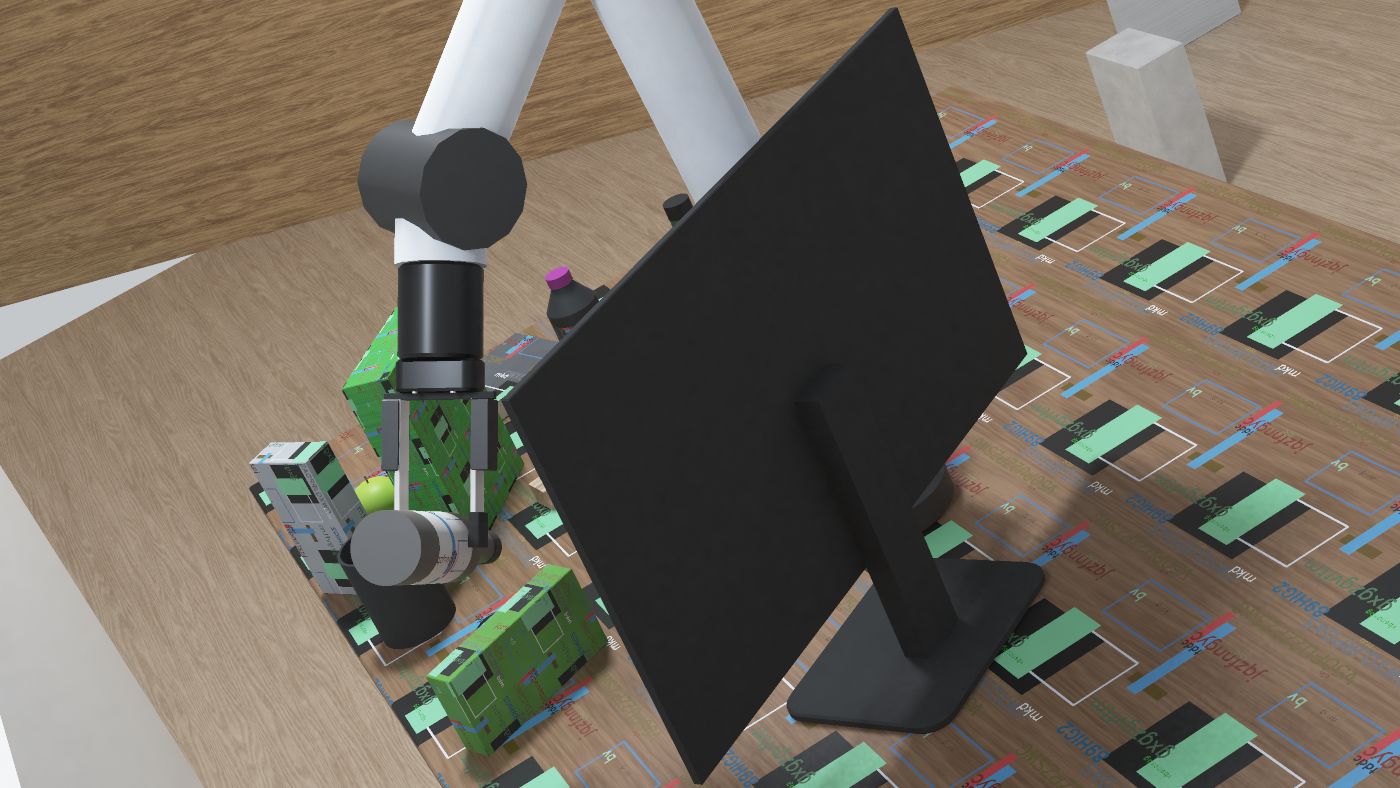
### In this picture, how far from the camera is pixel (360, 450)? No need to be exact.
about 9 feet

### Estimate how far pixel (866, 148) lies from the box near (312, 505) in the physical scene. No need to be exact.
about 3 feet

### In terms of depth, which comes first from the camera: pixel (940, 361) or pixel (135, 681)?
pixel (940, 361)

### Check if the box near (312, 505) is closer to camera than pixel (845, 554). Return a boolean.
false

